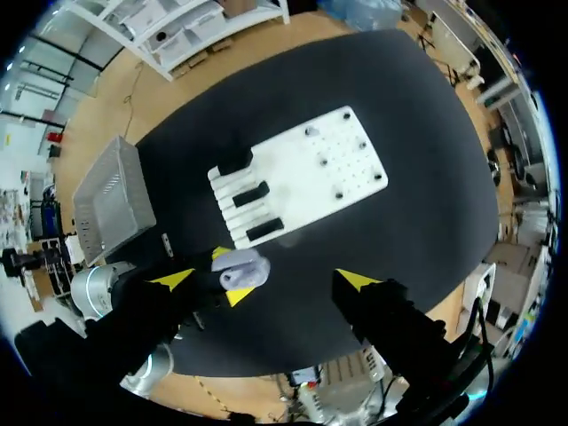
Give me the depth of the spot at pixel (193, 163).

about 347 millimeters

Depth of the spot at pixel (232, 51) from the viewer?

about 1103 millimeters

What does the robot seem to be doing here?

Handling small parts on a table

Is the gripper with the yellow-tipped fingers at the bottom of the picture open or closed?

Its yellow-tipped fingers are spread apart, so it looks open.

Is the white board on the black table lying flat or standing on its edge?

It is lying flat on the table.

Which one is more in the foreground, the spot at pixel (229, 61) or the case @ (241, 267)?

the case @ (241, 267)

